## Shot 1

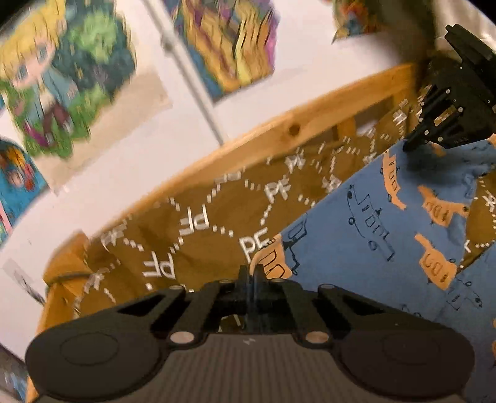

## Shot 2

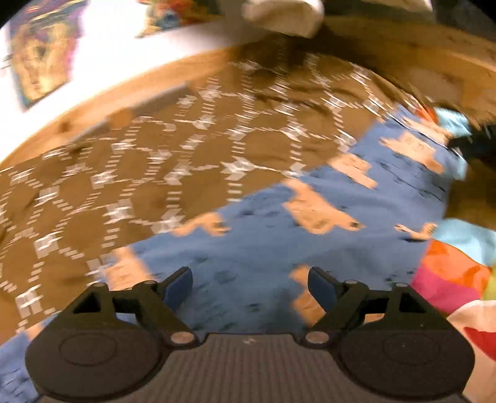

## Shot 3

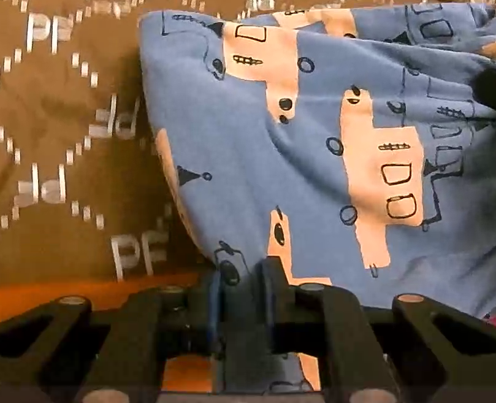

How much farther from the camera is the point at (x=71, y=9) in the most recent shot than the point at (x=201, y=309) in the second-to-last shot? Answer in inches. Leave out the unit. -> 4.3
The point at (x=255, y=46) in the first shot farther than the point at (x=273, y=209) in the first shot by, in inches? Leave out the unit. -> 2.9
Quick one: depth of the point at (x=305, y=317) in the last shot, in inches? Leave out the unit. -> 3.9
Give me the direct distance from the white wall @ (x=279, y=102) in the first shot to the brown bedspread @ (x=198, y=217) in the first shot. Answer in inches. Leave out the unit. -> 11.4
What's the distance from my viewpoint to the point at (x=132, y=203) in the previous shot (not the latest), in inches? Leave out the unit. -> 10.7
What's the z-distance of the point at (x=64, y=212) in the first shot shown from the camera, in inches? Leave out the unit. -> 12.9
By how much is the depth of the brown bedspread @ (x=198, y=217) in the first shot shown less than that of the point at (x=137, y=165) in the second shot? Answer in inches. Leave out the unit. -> 3.3
